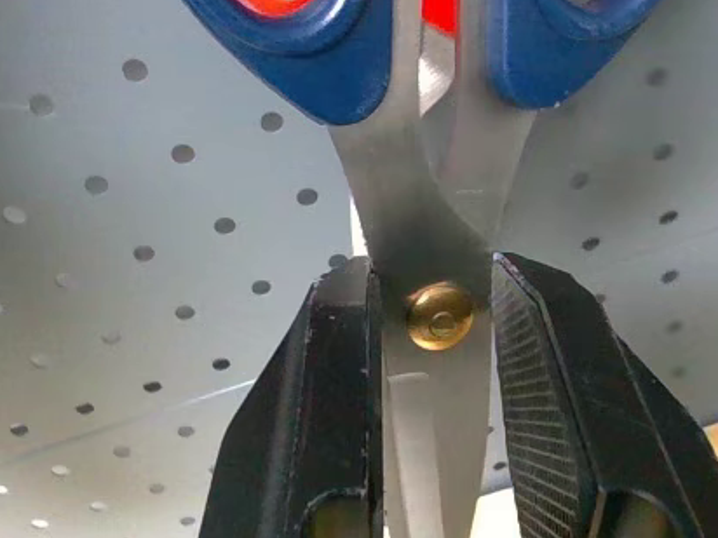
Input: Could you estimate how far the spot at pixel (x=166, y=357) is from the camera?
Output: 8.1 inches
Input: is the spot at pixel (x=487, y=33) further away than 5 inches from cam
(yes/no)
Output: no
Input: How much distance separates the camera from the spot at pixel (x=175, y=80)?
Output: 6.0 inches
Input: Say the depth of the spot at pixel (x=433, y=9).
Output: 3.0 inches
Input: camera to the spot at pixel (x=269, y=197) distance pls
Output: 6.9 inches
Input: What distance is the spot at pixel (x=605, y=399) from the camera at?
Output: 2.7 inches
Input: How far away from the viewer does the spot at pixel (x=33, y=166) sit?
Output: 6.4 inches
